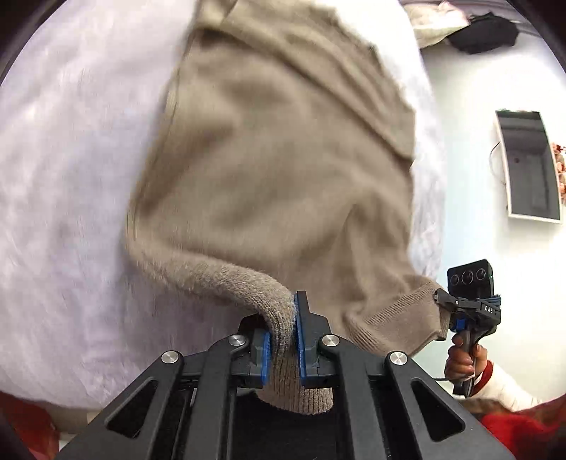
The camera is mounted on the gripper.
Operator: What's the range from the camera to pixel [321, 353]?
a. 74 mm
b. 123 mm
c. 45 mm
Robot: a.
Operator: Compute the depth of pixel [143, 390] in camera coordinates.
a. 47 mm
b. 28 mm
c. 78 mm
Robot: a.
Operator: how far away is pixel [332, 369] from the camera in this shot
a. 27 mm
b. 67 mm
c. 17 mm
d. 42 mm
Robot: b.
Operator: Is pixel [170, 382] set back farther from the camera than pixel [287, 380]?
a. No
b. Yes
Robot: a.
Operator: Give the depth of pixel [313, 363] relative to the camera.
a. 108 mm
b. 69 mm
Robot: b.
Operator: depth of pixel [278, 315]
a. 89 mm
b. 128 mm
Robot: a.
Operator: For the log: distance between pixel [278, 315] and pixel [321, 353]?
a. 3 mm
b. 5 mm
c. 25 mm
d. 12 mm
Robot: c.
Operator: Distance from pixel [170, 382] to pixel [143, 390], in millimetres?
Robot: 11 mm
